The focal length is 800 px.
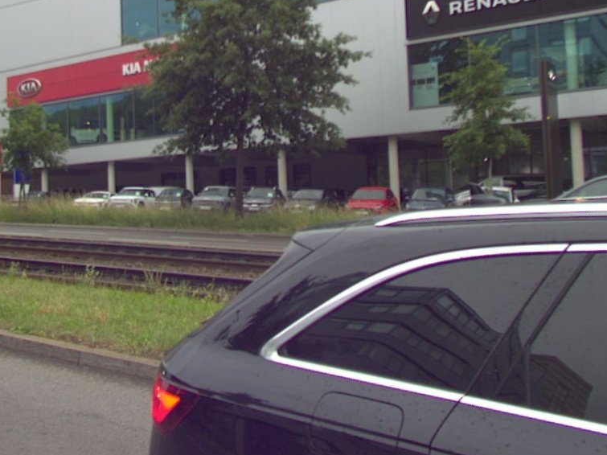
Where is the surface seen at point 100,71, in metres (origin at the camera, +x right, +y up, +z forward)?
(-12.21, 9.06, 46.55)

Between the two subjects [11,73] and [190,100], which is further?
[11,73]

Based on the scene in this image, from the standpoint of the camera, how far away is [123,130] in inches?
2282

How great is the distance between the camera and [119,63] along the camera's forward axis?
4575cm

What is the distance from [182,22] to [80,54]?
63.6 feet

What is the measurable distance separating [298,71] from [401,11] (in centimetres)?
1089

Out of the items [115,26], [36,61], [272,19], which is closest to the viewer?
[272,19]

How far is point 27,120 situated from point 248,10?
1346 centimetres

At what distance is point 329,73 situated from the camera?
1089 inches

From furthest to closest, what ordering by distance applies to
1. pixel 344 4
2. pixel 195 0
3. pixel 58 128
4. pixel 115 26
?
1. pixel 115 26
2. pixel 344 4
3. pixel 58 128
4. pixel 195 0

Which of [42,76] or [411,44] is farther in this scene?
[42,76]

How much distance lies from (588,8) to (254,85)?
47.5ft

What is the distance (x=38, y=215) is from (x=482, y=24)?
829 inches

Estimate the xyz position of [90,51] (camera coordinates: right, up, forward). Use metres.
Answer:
(-12.99, 10.40, 47.09)

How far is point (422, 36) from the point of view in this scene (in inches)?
1444

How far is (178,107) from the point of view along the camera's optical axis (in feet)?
98.3

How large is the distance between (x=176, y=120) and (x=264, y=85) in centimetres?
344

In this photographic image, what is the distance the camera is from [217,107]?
31.5 meters

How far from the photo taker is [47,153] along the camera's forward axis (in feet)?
116

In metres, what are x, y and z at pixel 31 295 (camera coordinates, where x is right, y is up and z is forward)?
(-3.08, -0.76, 8.83)

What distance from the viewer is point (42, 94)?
49170 millimetres

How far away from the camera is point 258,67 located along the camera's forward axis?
27.8m

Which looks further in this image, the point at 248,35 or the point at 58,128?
the point at 58,128
